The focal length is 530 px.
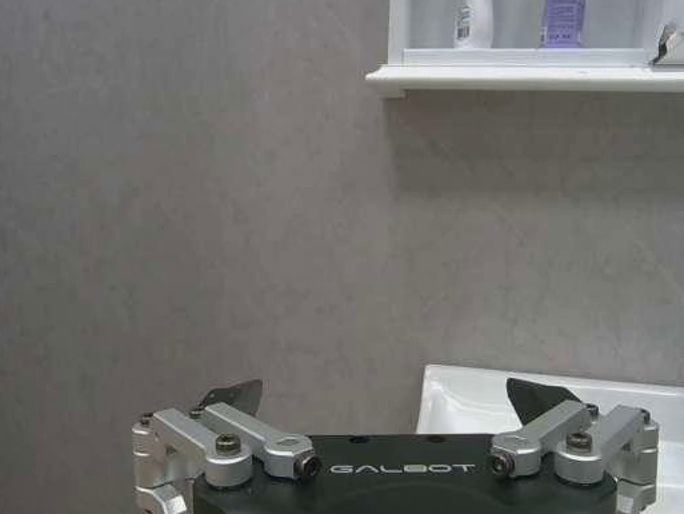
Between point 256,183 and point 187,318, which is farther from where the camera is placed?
point 187,318

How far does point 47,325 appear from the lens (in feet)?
2.932

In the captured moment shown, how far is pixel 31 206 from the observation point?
85.6 centimetres

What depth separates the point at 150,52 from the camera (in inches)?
30.12

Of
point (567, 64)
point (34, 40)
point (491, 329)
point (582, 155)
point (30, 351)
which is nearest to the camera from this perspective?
point (567, 64)

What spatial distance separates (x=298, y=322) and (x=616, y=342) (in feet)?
1.471

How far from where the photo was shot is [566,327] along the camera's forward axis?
0.702m

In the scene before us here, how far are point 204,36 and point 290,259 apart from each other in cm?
33.5

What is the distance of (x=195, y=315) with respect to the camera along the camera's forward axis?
2.717 feet

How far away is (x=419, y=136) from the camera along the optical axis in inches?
27.57

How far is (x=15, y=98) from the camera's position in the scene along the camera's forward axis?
82.6cm

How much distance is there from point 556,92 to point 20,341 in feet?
3.060

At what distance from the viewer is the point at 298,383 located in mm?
811

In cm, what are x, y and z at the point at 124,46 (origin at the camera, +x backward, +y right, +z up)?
(-77.1, -31.5, 30.5)

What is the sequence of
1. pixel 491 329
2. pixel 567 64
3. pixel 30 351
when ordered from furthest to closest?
pixel 30 351 > pixel 491 329 > pixel 567 64

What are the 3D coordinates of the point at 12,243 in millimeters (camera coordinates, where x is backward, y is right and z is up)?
(-878, -544, 22)

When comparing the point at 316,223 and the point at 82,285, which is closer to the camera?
the point at 316,223

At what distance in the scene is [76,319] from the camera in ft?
2.880

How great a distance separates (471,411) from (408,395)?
4.14 inches

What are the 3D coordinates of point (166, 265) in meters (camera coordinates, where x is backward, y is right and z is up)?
(-0.822, -0.273, -0.013)

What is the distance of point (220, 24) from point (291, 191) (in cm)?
24.9

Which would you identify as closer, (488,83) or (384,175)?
(488,83)

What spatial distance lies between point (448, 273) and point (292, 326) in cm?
24.7
